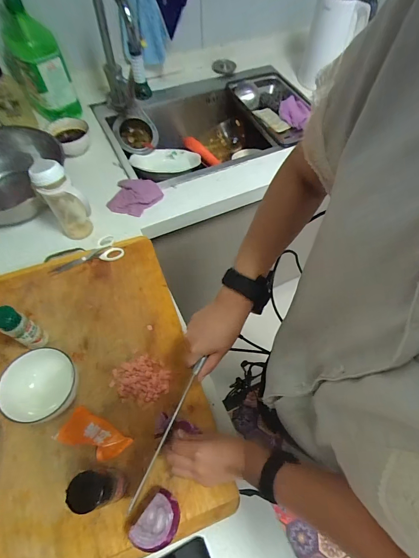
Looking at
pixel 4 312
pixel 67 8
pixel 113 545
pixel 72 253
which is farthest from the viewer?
pixel 67 8

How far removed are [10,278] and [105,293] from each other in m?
0.190

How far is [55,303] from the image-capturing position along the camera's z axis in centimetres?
61.6

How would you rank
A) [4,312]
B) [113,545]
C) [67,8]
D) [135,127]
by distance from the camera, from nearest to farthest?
1. [113,545]
2. [4,312]
3. [67,8]
4. [135,127]

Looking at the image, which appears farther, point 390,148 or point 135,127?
point 135,127

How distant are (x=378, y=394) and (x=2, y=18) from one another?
1067 mm

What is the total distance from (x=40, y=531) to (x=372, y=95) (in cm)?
60.3

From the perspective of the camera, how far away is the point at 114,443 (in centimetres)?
44.9

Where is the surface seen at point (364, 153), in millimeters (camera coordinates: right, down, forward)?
(116, -92, 226)

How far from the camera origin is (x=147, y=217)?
755 mm

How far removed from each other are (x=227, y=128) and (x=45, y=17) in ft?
1.664

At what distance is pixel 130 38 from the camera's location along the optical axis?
0.685m

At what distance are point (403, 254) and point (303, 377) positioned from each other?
198 millimetres

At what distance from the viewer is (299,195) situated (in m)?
0.392

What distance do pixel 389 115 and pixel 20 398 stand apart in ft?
1.856

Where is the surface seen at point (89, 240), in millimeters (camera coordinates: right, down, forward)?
(-272, -82, 724)

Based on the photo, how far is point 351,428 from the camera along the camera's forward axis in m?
0.226

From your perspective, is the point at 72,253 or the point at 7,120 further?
the point at 7,120

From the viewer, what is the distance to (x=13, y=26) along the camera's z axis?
798 millimetres

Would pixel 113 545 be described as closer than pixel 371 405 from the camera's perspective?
No

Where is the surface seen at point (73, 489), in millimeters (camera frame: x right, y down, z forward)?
(-157, 247, 341)

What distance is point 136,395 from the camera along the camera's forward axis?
1.643 feet

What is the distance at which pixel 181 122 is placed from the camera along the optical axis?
100.5cm
